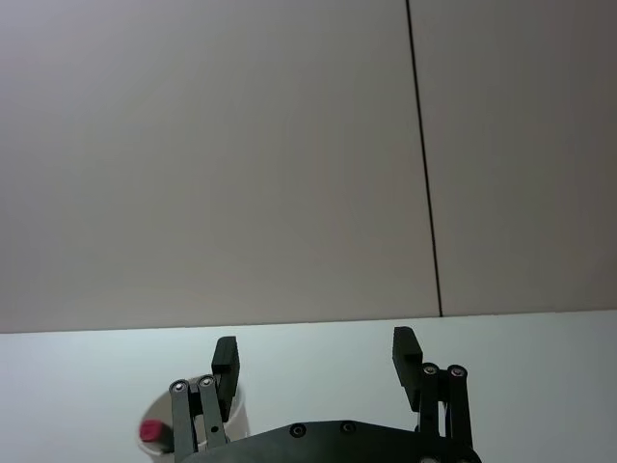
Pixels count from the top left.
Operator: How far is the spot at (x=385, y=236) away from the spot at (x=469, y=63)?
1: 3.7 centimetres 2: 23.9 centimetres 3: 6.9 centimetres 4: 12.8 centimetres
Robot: 2
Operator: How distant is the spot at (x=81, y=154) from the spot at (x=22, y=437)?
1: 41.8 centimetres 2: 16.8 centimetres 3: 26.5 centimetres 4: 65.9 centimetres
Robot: 1
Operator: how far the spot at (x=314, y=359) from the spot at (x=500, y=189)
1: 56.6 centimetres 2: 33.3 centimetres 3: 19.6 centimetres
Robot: 2
